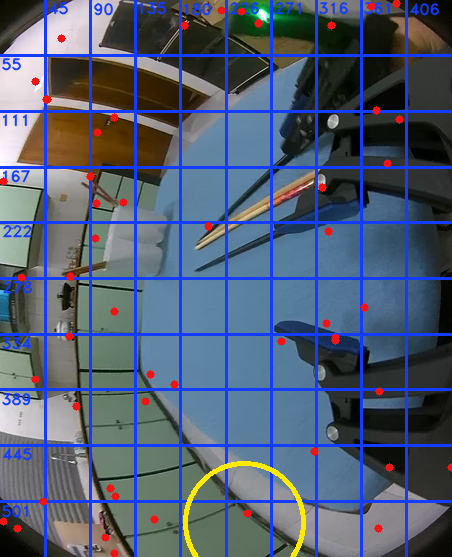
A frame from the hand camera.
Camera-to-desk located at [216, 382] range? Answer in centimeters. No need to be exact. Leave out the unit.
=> 26
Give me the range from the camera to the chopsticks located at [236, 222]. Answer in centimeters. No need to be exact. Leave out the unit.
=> 26
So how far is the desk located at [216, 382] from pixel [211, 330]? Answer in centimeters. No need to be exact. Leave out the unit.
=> 7
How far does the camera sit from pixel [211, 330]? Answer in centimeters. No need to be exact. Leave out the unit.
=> 28
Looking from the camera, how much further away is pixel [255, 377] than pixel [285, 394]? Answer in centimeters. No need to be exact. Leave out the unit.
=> 3
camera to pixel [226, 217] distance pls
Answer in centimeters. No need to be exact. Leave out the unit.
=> 28
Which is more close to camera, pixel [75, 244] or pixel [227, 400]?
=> pixel [227, 400]
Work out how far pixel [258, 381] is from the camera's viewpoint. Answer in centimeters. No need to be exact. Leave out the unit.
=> 20
